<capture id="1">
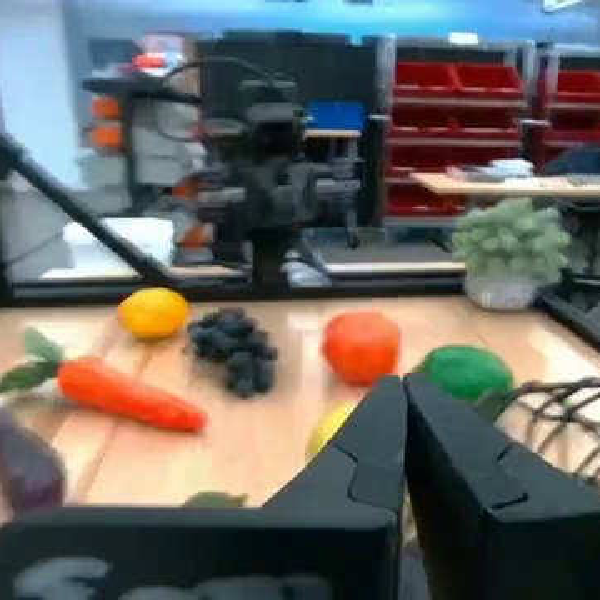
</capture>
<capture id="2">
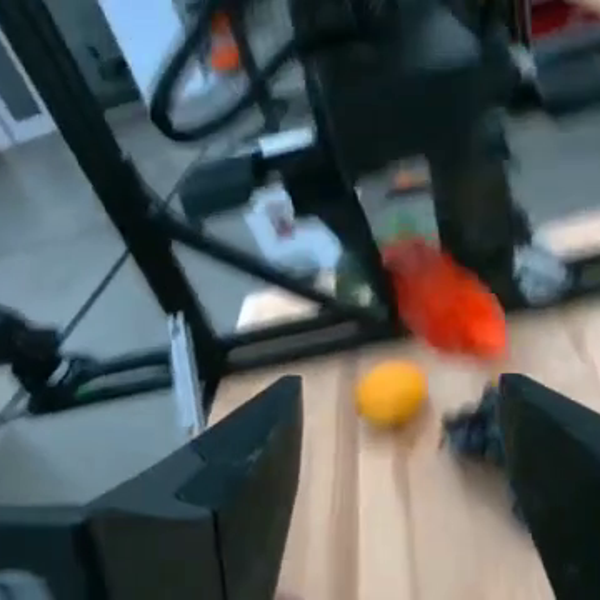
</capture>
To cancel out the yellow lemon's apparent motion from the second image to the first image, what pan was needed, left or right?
left
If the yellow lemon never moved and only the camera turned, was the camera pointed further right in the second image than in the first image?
no
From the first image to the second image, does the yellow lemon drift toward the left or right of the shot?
right
